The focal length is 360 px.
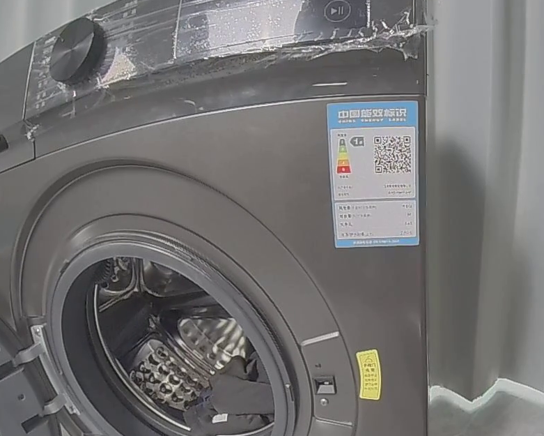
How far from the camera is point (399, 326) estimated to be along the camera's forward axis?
28.0 cm

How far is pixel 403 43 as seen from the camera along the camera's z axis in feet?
0.775

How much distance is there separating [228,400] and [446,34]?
2.748ft

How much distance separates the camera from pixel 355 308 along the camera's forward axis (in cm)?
29.1

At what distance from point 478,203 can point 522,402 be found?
0.587 meters

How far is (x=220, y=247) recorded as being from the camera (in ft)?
1.098

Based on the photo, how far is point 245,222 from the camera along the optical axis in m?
0.315

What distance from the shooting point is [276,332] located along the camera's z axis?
33.2cm

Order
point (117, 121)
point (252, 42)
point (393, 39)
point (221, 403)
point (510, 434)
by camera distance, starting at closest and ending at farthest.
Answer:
point (393, 39) → point (252, 42) → point (117, 121) → point (221, 403) → point (510, 434)

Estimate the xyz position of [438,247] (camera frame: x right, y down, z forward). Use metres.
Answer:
(0.391, 0.063, 0.808)

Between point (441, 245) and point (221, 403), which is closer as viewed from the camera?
point (221, 403)

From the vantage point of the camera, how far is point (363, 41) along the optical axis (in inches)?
9.60

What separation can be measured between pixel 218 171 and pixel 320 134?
8.8 centimetres

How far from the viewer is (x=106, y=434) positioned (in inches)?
18.00

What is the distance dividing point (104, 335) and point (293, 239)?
1.217ft

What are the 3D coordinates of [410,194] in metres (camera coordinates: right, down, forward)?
(0.100, -0.020, 0.259)

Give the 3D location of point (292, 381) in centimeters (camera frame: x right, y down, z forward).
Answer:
(1.3, 15.4, 33.3)

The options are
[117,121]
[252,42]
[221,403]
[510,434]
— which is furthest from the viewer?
[510,434]

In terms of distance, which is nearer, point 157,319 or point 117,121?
point 117,121

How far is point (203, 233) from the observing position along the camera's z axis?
33.8 cm

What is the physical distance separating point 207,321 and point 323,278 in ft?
1.633

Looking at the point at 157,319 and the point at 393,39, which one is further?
the point at 157,319

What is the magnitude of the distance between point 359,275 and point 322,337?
0.235 ft
